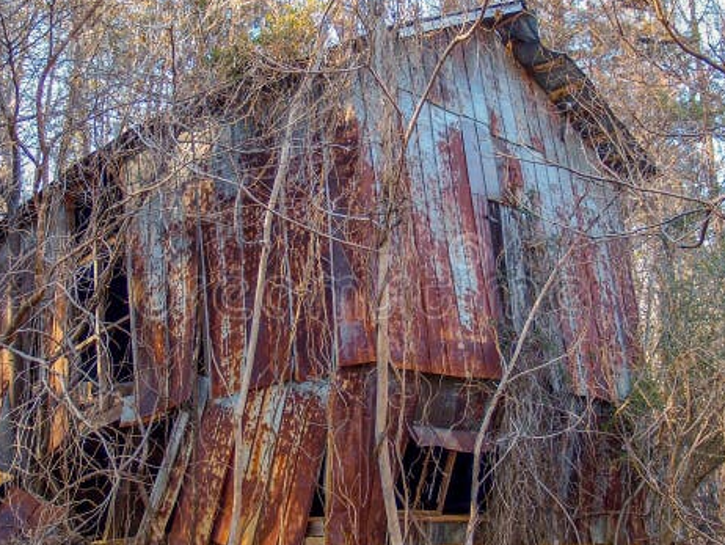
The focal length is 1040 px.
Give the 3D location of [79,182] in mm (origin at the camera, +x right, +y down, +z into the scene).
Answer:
(-3362, -1062, 12356)

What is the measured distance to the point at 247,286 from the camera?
35.7 ft

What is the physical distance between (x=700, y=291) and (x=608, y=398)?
7.43 feet

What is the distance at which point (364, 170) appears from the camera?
10.4 metres

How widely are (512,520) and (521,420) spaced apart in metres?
1.04

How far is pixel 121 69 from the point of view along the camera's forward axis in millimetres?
11486

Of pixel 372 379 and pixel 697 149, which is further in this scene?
pixel 697 149

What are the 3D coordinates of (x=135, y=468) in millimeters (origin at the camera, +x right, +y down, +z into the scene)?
(-2572, 2225, 11796)

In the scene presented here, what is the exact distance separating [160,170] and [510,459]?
472 centimetres

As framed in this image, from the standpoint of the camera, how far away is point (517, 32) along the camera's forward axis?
1250 centimetres

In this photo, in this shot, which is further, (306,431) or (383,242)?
(306,431)

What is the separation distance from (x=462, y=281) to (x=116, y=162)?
13.3ft

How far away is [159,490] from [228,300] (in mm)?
2203

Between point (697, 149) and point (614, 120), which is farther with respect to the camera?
point (697, 149)

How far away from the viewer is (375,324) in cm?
960

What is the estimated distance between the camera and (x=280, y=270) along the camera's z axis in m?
10.6

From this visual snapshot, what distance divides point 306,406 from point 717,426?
402cm

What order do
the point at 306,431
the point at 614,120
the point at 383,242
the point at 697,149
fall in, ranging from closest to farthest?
the point at 383,242
the point at 306,431
the point at 614,120
the point at 697,149

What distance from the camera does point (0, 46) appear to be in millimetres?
9475

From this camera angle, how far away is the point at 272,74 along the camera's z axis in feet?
35.2

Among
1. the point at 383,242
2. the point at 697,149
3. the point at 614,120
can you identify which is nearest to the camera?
the point at 383,242

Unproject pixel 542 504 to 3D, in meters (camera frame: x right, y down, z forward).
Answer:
(1.91, 2.47, 11.01)

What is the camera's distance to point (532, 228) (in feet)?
39.3
